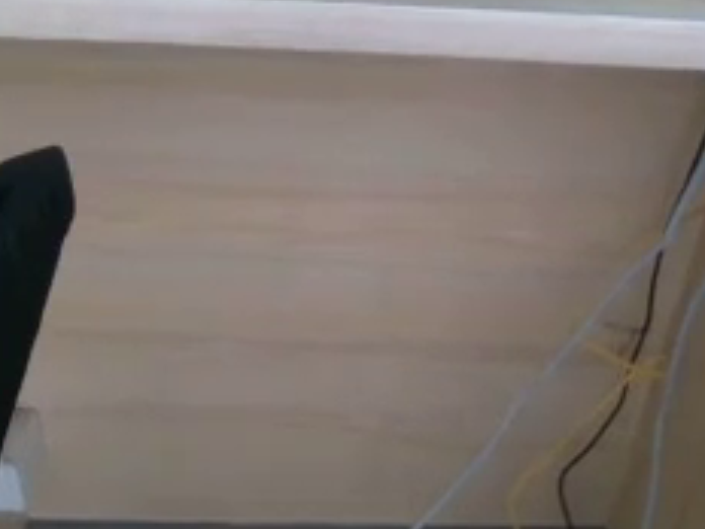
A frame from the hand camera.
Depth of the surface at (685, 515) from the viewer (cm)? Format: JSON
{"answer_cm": 93.7}

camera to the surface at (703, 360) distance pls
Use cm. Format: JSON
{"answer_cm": 89.3}

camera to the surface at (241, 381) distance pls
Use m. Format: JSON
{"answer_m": 1.012}

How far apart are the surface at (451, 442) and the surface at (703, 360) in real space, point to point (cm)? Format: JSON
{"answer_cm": 29.7}

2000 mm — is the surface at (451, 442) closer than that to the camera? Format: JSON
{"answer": true}

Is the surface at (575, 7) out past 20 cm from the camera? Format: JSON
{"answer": true}

